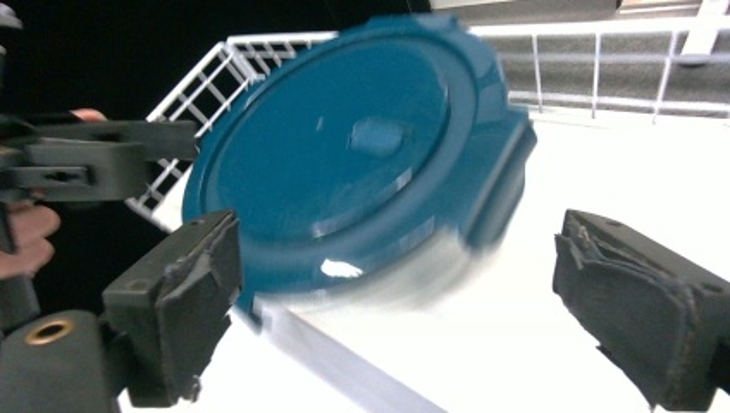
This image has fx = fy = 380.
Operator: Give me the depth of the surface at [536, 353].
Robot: 0.304 m.
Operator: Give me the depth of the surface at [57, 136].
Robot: 0.203 m.
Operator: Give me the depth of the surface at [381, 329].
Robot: 0.371 m.
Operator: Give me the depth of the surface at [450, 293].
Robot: 0.362 m.
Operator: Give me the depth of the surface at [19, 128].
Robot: 0.201 m.
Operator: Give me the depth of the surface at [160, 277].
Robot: 0.065 m.
